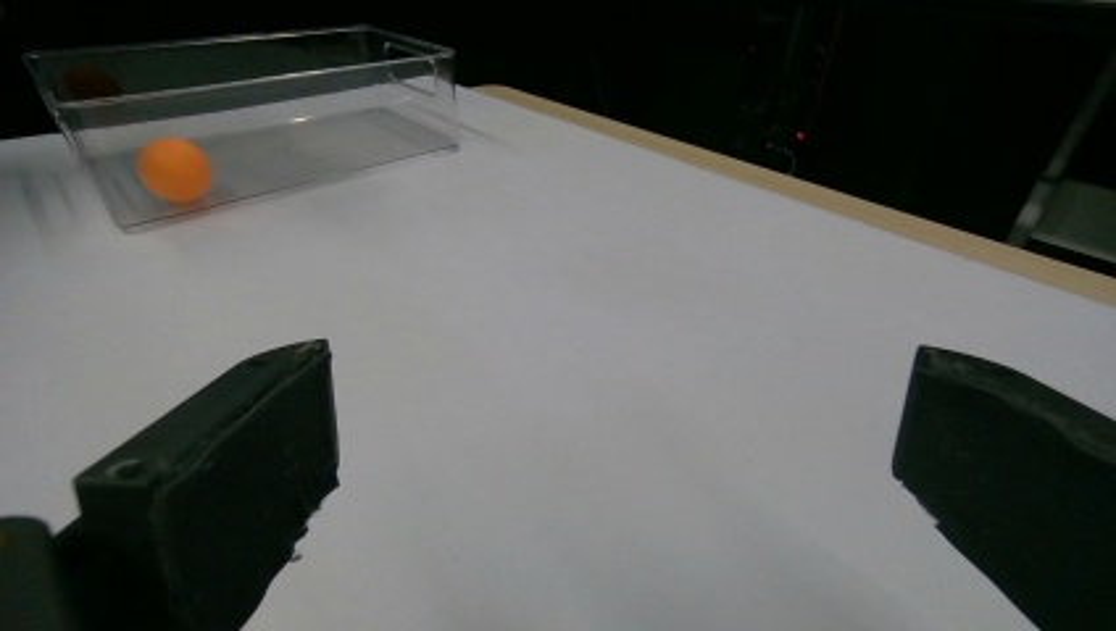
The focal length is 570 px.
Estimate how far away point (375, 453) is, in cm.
21.6
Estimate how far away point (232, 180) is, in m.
0.387
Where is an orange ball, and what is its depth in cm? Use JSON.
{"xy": [172, 164], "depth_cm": 35.4}
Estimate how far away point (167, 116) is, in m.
0.340
